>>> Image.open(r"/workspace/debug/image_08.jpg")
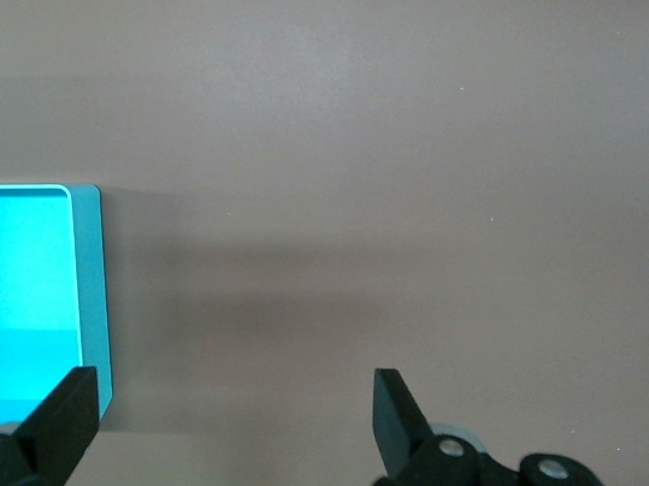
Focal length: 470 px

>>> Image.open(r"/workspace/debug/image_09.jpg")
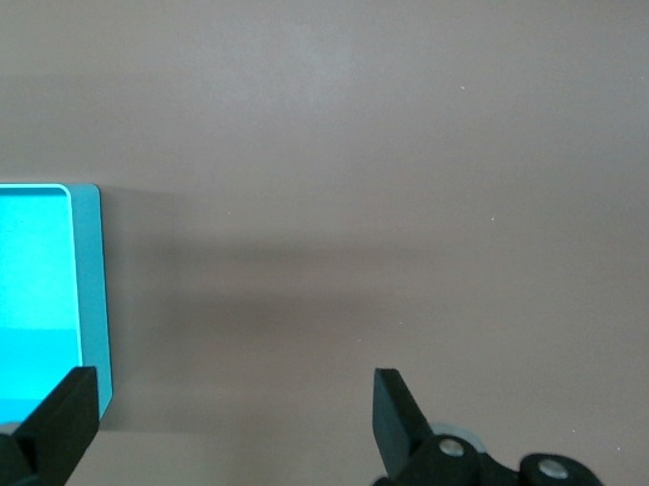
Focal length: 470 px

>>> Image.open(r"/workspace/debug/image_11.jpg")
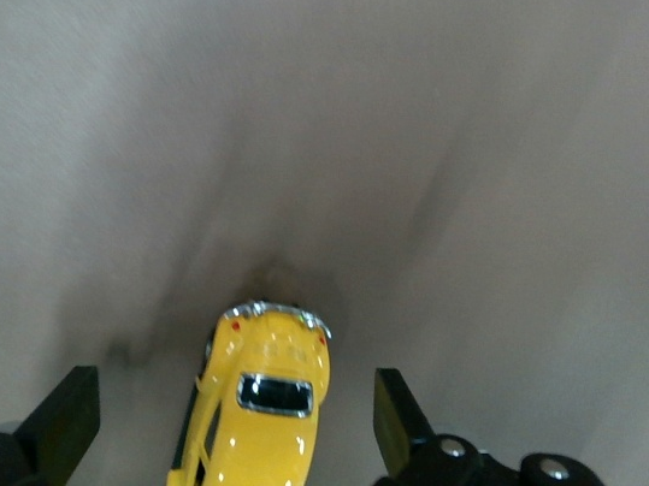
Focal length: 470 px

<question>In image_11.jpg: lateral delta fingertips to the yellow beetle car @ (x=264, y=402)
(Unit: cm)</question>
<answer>Right 0.9 centimeters.</answer>
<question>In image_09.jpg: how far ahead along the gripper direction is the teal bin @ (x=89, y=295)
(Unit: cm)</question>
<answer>38.9 centimeters.</answer>
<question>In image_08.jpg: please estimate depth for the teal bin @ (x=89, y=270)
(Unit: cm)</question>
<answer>56.2 centimeters.</answer>
